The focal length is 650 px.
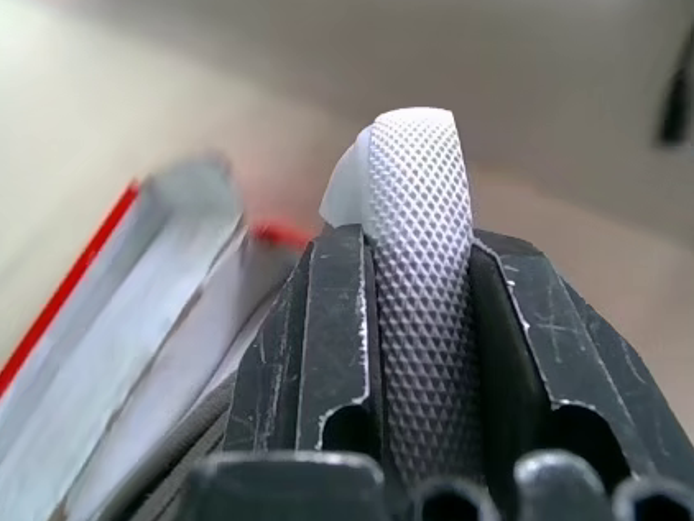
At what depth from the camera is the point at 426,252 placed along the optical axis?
3.29 inches

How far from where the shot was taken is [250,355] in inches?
2.81

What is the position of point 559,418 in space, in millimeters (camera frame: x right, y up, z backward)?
(20, -15, -61)

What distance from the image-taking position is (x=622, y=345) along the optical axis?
6.6 centimetres

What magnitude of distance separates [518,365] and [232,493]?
0.098 ft

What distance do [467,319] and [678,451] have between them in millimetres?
28

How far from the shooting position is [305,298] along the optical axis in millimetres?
73

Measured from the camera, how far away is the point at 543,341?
0.066 m

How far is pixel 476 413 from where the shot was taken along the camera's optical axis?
7.7 centimetres

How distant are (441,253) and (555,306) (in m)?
0.018

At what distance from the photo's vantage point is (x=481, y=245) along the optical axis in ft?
0.276

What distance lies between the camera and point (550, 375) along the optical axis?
6.2 centimetres

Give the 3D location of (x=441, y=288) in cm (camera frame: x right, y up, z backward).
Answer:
(1.2, -0.3, -8.1)

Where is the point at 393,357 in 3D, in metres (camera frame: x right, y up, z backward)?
(0.006, -0.012, -0.078)

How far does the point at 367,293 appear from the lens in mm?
72
